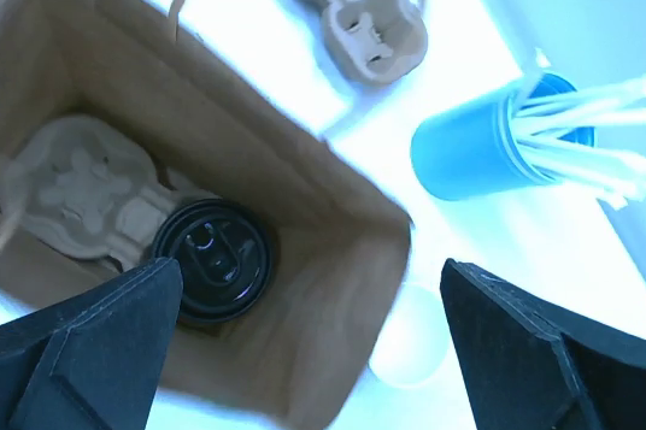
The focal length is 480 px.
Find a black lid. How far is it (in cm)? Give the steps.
Location: (219, 242)
Endpoints: (189, 203), (243, 312)
Size in the image = √((243 − 189)² + (312 − 203)²) = 122 px
Physical size ≈ 8.5 cm
Depth = focal length × physical size ÷ size in the image = 480 × 8.5 ÷ 122 = 33.4 cm
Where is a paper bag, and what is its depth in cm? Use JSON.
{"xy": [42, 25], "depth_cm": 24.6}
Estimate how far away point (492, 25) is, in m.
0.621
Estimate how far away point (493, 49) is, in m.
0.617
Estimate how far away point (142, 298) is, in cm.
11.4
